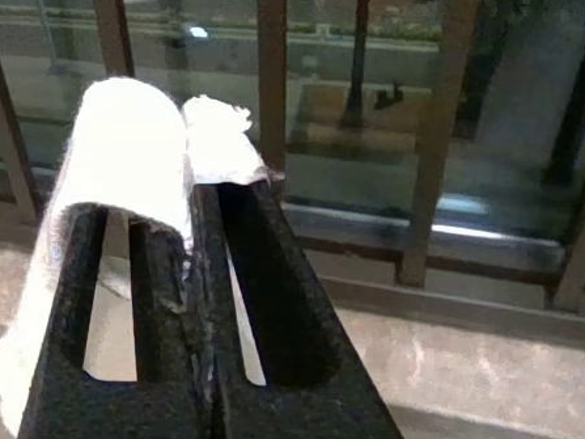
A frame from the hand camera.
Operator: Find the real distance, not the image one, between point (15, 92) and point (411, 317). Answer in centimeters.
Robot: 43.1 centimetres.
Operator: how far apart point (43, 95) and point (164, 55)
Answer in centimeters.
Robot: 13.8 centimetres.
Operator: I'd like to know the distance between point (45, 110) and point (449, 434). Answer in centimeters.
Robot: 47.2 centimetres.
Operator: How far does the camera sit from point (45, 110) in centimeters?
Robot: 77.4 centimetres.
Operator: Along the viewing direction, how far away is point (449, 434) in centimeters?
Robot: 83.7 centimetres.
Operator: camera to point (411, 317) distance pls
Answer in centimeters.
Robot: 86.3 centimetres.
